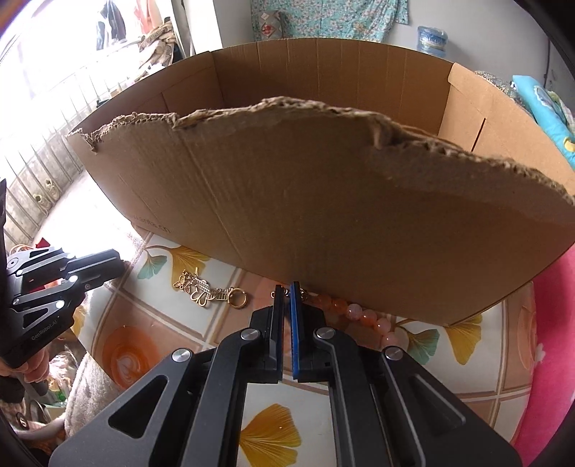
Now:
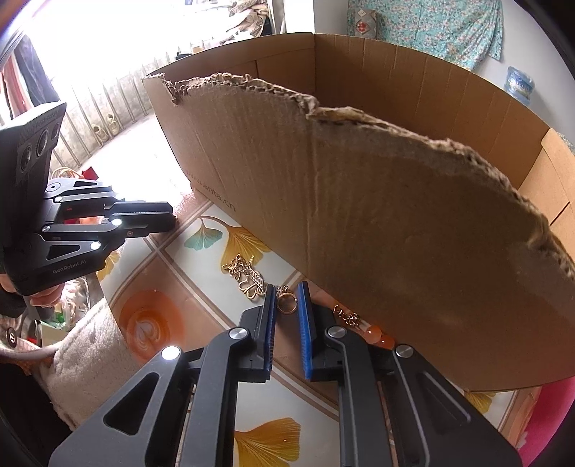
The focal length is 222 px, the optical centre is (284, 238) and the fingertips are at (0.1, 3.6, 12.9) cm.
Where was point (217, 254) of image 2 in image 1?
[167, 276]
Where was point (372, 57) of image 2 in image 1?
[267, 57]
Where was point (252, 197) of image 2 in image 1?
[173, 214]
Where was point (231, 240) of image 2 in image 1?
[175, 260]
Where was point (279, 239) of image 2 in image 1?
[209, 243]
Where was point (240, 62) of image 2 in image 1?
[149, 98]
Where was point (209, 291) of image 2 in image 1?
[169, 311]
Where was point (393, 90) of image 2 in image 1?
[293, 80]
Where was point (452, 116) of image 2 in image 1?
[354, 85]
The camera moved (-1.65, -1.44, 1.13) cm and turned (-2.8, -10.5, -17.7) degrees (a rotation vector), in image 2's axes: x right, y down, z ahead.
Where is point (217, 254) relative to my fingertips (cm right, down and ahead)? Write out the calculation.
Same point in image 1: (167, 276)
Lens distortion: significant, but it mostly cancels in the depth
With the camera's turn undone = (167, 276) rotated by (2.8, 10.5, 17.7) degrees = (211, 234)
Parallax in y = 234 - 254 = -20 px
Pixels from centre = 234 - 238 = -4 px
Depth = (focal length * move down - pixels from centre * move ahead) / parallax = (222 * (-1.44) - (-4) * 1.13) / (-20) = (-319.68 - (-4.52)) / (-20) = -315.16 / (-20) = 15.8 cm
Right of the camera = (x - centre x) * depth / focal length = (217 - 284) * 15.8 / 222 = -4.8 cm
Down from the camera = (y - centre y) * depth / focal length = (254 - 238) * 15.8 / 222 = 1.1 cm
Offset = (right, down, depth) - fingertips = (-4.8, 1.1, 15.8) - (0.1, 3.6, 12.9) = (-4.9, -2.5, 2.9) cm
Would the fingertips close on that exact spot? no
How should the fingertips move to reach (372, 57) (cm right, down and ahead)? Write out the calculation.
Same point in image 1: (267, 57)
Lens distortion: too large to triangulate
Depth by eye ≈ 17.6 cm
Right of the camera ≈ 10.1 cm
Down from the camera ≈ -20.8 cm
Offset = (right, down, depth) - fingertips = (10.1, -20.8, 17.6) - (0.1, 3.6, 12.9) = (10.0, -24.4, 4.7) cm
Would the fingertips close on that exact spot? no
